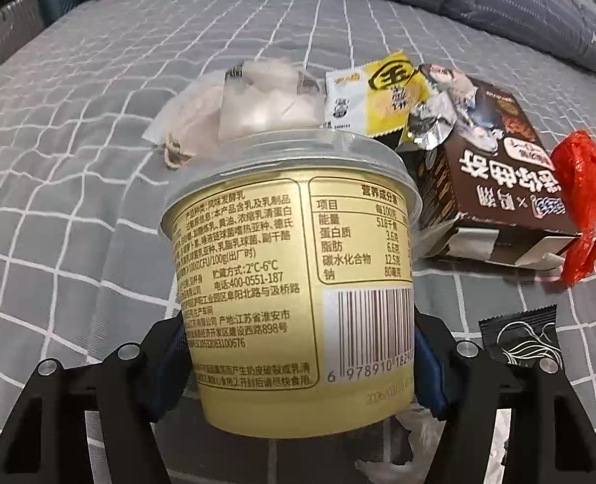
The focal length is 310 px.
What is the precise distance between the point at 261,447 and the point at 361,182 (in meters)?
0.106

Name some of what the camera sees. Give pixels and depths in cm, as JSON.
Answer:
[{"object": "yellow yogurt cup", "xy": [295, 279], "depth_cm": 6.6}]

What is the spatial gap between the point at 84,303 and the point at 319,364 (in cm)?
13.0

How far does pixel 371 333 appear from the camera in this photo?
2.70 inches

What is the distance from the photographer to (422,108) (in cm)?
14.6

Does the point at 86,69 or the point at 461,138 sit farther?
the point at 86,69

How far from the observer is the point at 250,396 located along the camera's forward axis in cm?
6.5

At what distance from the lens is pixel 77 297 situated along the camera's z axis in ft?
0.423

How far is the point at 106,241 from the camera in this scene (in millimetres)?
145

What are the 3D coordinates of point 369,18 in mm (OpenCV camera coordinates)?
(123, -377, 405)

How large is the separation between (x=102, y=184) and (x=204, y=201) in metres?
0.143

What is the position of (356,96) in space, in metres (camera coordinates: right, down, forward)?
(0.044, -0.108, 0.206)

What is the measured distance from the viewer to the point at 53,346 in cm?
11.6

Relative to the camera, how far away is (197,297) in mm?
75

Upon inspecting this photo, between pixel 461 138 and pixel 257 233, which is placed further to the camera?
pixel 461 138

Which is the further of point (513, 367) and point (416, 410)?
point (416, 410)

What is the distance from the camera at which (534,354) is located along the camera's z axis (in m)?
0.124

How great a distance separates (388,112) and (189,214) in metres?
0.159
